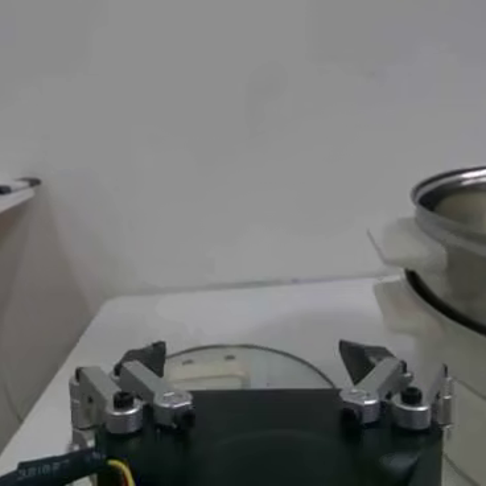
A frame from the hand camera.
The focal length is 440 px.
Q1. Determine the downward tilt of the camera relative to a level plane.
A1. 20 deg.

